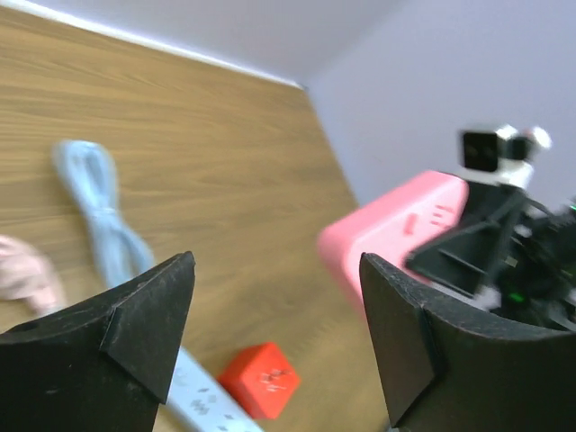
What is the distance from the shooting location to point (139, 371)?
0.322 feet

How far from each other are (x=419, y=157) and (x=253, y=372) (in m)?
0.602

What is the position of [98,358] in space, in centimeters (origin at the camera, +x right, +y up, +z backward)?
(-4.3, -3.1, -7.8)

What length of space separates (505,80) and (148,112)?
2.124ft

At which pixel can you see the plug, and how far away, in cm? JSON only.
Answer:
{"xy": [261, 379], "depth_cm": 37.8}

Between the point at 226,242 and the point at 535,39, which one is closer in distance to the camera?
the point at 226,242

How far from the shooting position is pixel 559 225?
317 millimetres

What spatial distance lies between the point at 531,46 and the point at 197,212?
0.665m

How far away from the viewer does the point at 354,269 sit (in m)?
0.229

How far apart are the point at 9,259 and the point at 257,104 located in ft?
1.698

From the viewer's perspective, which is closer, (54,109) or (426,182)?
(426,182)

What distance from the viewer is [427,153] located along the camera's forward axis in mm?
770

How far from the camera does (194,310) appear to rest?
0.419 m

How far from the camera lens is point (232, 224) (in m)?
0.520

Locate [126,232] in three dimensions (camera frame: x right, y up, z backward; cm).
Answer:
(-16.9, -1.2, -36.2)

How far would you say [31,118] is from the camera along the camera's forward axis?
14.64 inches

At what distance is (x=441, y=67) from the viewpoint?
0.730 meters

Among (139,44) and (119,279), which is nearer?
(119,279)
